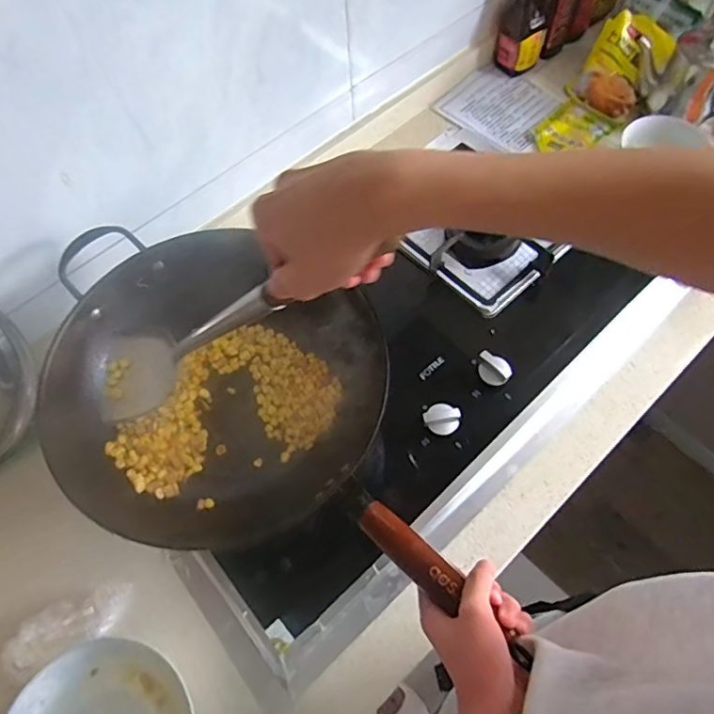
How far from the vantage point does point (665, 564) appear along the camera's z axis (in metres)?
1.327

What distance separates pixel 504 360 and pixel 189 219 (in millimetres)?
476

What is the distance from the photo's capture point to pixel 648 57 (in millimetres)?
815

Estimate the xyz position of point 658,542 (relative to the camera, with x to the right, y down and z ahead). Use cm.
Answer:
(74.8, 46.0, 134.4)

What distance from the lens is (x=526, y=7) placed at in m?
0.869

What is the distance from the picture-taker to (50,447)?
52.4 cm

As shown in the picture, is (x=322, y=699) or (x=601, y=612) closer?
(x=601, y=612)

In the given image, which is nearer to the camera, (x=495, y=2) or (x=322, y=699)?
(x=322, y=699)

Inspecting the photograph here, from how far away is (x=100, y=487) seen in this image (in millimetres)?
531

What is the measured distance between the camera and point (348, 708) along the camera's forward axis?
56.1 cm

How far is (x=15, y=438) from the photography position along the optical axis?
66.7 centimetres

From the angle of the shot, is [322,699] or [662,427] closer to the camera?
[322,699]

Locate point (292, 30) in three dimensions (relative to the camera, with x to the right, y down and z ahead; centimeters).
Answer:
(-8.1, -40.8, 66.6)

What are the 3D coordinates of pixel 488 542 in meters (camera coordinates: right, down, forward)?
(0.152, 0.214, 0.625)

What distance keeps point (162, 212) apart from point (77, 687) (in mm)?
563

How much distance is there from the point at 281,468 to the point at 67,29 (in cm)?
47.4

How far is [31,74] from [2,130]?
0.062 metres

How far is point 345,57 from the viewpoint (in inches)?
29.80

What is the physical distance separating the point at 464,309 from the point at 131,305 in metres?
0.431

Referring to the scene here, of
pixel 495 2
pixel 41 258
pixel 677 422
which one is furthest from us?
pixel 677 422

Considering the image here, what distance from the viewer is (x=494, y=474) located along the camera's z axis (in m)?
0.662

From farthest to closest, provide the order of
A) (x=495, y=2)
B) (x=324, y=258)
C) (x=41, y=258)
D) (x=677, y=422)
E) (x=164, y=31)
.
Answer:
(x=677, y=422) → (x=495, y=2) → (x=41, y=258) → (x=164, y=31) → (x=324, y=258)

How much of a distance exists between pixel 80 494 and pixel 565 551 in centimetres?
119.2
